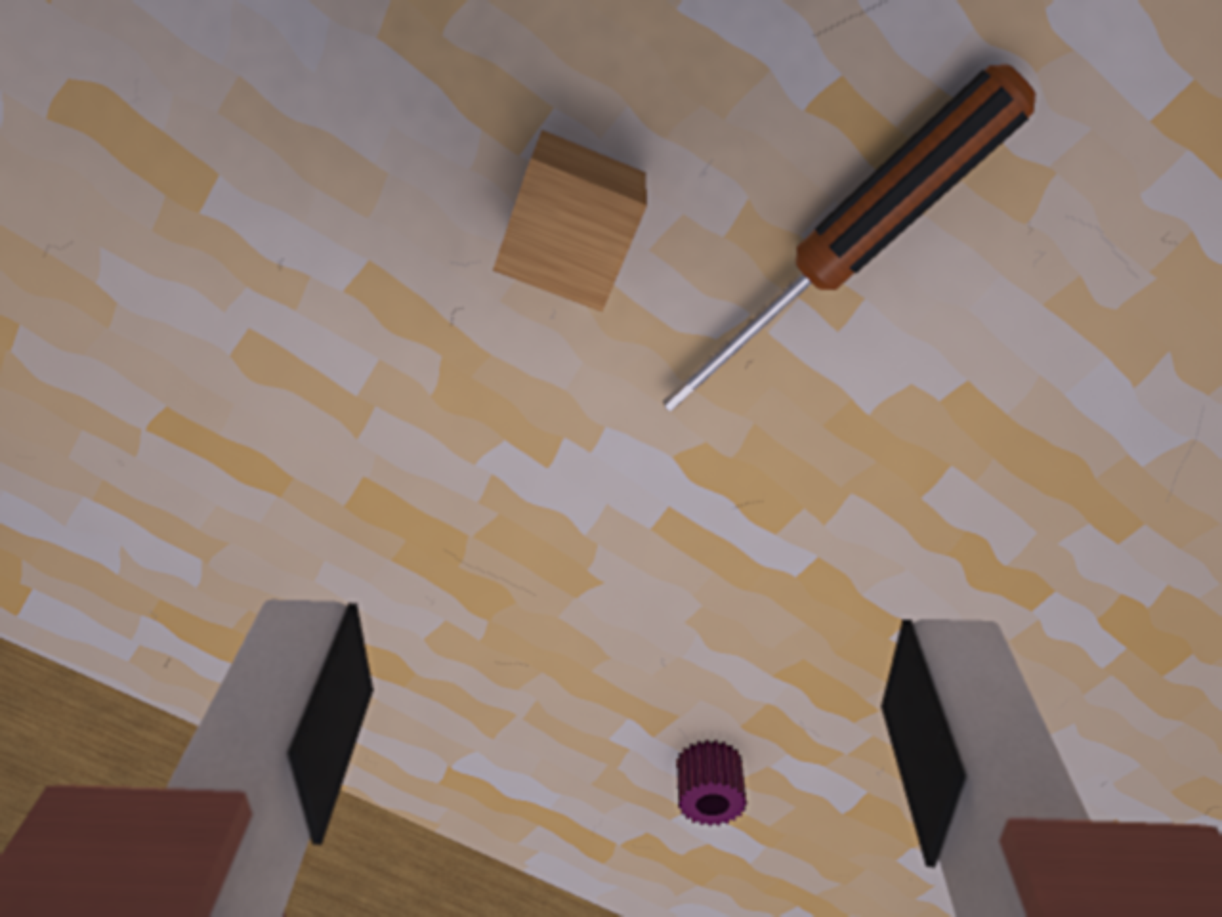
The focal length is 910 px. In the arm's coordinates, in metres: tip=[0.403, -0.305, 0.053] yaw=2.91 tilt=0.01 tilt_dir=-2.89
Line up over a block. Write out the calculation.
Block: pixel (573, 222)
Where the gripper would land: (631, 302)
Error right in the image ≈ -0.015 m
Error up in the image ≈ 0.032 m
Image right, in the arm's axes = (cos(yaw), sin(yaw)) = (cos(2.91), sin(2.91)) = (-0.973, 0.230)
Image up, in the arm's axes = (-sin(yaw), cos(yaw)) = (-0.230, -0.973)
Move = error right * image right + error up * image up = -0.015 * (-0.973, 0.230) + 0.032 * (-0.230, -0.973) = (0.007, -0.035) m
New position = tip + move = (0.403, -0.305) + (0.007, -0.035) = (0.410, -0.340) m
Distance to move = sqrt(0.007^2 + (-0.035)^2) = 0.036 m
Already lined up (within 0.02 m)? 0.036 >= 0.02, so no
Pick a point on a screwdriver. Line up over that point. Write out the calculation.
Screwdriver: pixel (892, 197)
Where the gripper would land: (631, 302)
Error right in the image ≈ 0.065 m
Error up in the image ≈ 0.037 m
Image right, in the arm's axes = (cos(yaw), sin(yaw)) = (cos(2.91), sin(2.91)) = (-0.973, 0.230)
Image up, in the arm's axes = (-sin(yaw), cos(yaw)) = (-0.230, -0.973)
Move = error right * image right + error up * image up = 0.065 * (-0.973, 0.230) + 0.037 * (-0.230, -0.973) = (-0.072, -0.021) m
New position = tip + move = (0.403, -0.305) + (-0.072, -0.021) = (0.331, -0.326) m
Distance to move = sqrt((-0.072)^2 + (-0.021)^2) = 0.075 m
Already lined up (within 0.02 m)? 0.075 >= 0.02, so no
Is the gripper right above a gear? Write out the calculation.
Gear: pixel (711, 784)
Where the gripper would land: (631, 302)
Error right in the image ≈ 0.035 m
Error up in the image ≈ -0.189 m
Image right, in the arm's axes = (cos(yaw), sin(yaw)) = (cos(2.91), sin(2.91)) = (-0.973, 0.230)
Image up, in the arm's axes = (-sin(yaw), cos(yaw)) = (-0.230, -0.973)
Move = error right * image right + error up * image up = 0.035 * (-0.973, 0.230) + (-0.189) * (-0.230, -0.973) = (0.009, 0.192) m
New position = tip + move = (0.403, -0.305) + (0.009, 0.192) = (0.412, -0.113) m
Distance to move = sqrt(0.009^2 + 0.192^2) = 0.192 m
Lined up (within 0.02 m)? 0.192 >= 0.02, so no
